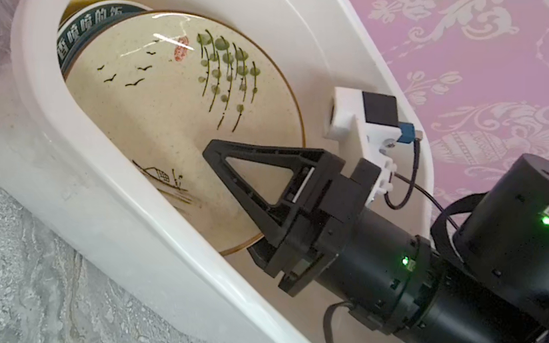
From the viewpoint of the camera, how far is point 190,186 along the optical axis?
0.36 m

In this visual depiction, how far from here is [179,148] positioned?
36.3 centimetres

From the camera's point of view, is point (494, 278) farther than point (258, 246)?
No

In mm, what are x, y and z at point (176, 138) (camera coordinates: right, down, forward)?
(-83, -26, 362)

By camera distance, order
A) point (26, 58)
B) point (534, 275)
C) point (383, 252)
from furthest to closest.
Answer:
point (383, 252)
point (534, 275)
point (26, 58)

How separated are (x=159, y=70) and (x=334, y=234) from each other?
0.18 metres

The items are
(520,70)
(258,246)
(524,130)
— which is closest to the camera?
(258,246)

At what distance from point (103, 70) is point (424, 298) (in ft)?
0.82

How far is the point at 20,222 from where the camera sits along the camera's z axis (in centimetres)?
29.9

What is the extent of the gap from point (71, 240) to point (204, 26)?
0.618 feet

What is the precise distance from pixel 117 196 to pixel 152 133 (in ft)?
0.60

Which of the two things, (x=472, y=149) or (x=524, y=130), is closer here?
(x=524, y=130)

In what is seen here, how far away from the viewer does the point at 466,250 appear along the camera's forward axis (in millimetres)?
286

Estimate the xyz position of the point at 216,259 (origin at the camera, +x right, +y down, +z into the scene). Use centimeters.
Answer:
(-2.9, 3.8, 21.1)

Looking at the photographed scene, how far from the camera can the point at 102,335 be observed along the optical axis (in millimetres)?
347

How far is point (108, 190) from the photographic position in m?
0.17

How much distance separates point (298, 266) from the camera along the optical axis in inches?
11.71

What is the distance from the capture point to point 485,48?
60.9cm

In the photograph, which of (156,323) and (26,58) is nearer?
(26,58)

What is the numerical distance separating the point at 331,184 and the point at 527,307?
109 mm

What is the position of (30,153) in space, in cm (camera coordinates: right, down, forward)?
(-12.9, -0.8, 21.5)

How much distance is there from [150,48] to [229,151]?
10.4cm

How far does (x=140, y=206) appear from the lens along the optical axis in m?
0.18
